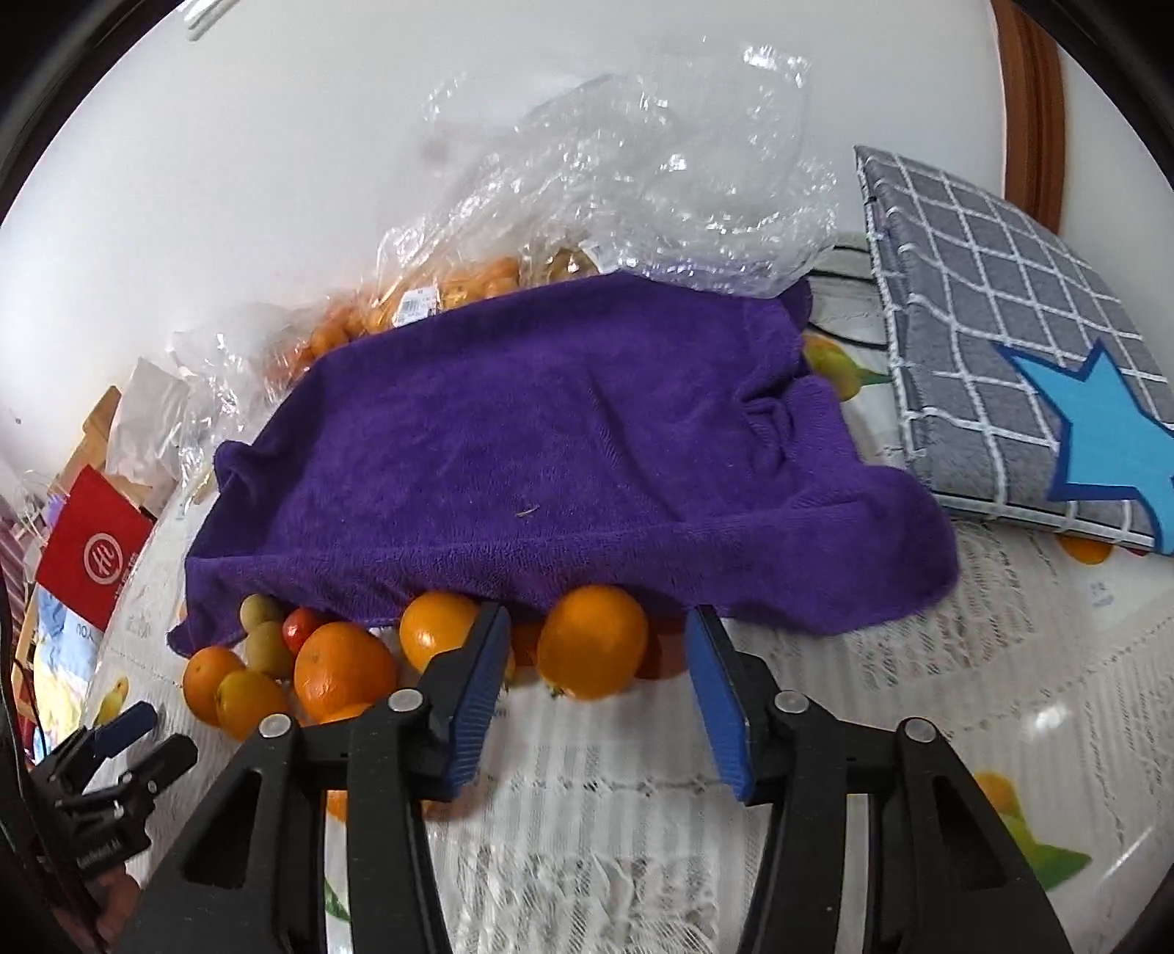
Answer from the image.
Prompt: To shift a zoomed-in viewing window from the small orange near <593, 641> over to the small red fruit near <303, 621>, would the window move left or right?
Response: Left.

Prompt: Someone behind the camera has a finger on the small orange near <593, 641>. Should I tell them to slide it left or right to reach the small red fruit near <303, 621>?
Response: Left.

